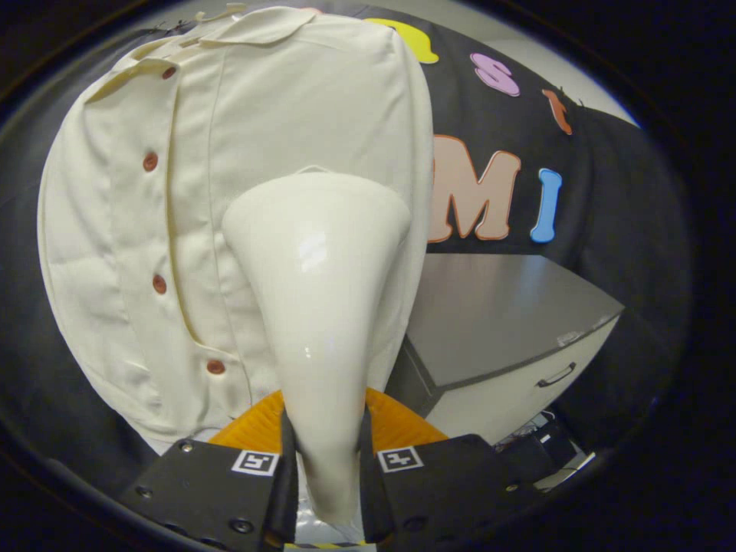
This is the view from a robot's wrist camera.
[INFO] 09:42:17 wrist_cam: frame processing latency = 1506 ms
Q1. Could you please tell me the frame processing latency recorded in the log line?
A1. The recorded frame processing latency is 1506 ms.

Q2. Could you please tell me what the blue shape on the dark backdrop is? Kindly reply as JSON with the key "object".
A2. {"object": "letter I"}

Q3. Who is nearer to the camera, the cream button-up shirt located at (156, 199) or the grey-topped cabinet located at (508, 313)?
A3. cream button-up shirt

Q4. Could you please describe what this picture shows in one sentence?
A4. A gripper holds a glossy white object with a wide, flared end in front of a cream buttoned garment, with a grey-topped cabinet and colourful letters on a dark backdrop nearby.

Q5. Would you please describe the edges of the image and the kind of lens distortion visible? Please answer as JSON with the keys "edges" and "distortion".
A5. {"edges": "dark, with black corners", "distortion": "curved, fisheye-like"}

